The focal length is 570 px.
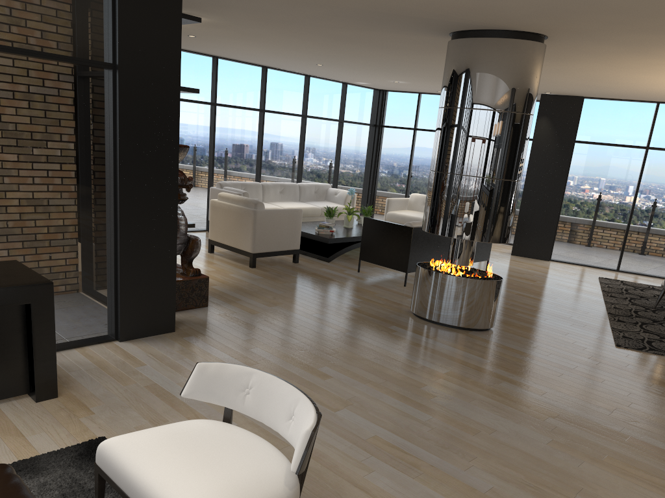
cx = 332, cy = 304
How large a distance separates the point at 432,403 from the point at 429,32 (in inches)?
139

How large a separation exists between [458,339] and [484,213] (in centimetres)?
121

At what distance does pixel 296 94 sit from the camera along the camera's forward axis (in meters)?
10.2

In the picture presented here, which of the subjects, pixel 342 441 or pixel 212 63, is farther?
pixel 212 63

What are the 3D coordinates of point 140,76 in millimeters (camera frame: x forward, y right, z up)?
(4074, -1364, 1616)

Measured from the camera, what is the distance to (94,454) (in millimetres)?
2964

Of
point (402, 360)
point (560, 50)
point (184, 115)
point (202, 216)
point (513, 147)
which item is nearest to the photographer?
point (402, 360)

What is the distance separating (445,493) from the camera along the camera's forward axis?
297 cm

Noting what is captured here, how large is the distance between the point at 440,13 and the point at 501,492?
3673mm

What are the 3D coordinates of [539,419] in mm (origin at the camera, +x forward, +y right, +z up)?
(3917, 1413, -789)

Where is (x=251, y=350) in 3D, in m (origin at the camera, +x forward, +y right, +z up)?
(4.62, -0.65, -0.38)

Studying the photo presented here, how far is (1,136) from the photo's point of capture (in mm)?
3647

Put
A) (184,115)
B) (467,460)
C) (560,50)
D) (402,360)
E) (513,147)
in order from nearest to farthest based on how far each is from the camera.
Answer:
(467,460) → (402,360) → (513,147) → (560,50) → (184,115)

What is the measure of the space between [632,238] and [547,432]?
7.09 metres

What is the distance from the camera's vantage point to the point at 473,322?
564 cm

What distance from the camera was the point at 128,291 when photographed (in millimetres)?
4450

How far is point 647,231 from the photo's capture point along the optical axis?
944 cm

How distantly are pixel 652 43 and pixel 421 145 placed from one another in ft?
22.9

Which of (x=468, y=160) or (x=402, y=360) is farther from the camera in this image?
(x=468, y=160)

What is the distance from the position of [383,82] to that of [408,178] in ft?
7.49

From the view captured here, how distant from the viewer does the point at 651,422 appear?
404cm

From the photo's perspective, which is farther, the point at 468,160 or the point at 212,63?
the point at 212,63

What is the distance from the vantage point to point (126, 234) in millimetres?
4314
